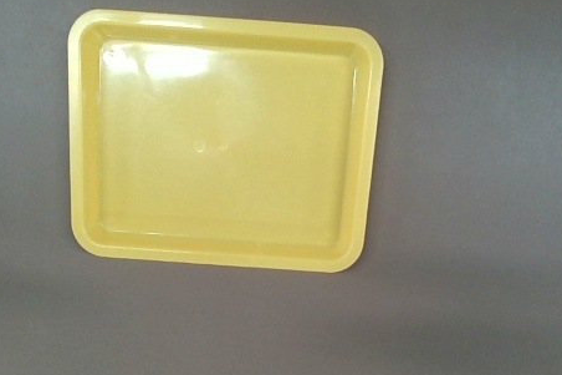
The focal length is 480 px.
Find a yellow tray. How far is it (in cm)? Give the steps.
Location: (224, 138)
Endpoints: (70, 131), (374, 152)
Size in pixels = √((374 - 70)² + (152 - 131)²) = 305 px
Real size ≈ 33.5 cm
Distance = focal length × real size / size in pixels = 480 × 33.5 / 305 = 52.7 cm
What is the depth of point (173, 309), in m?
0.596
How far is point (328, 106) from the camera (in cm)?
54.7
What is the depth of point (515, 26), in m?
0.524
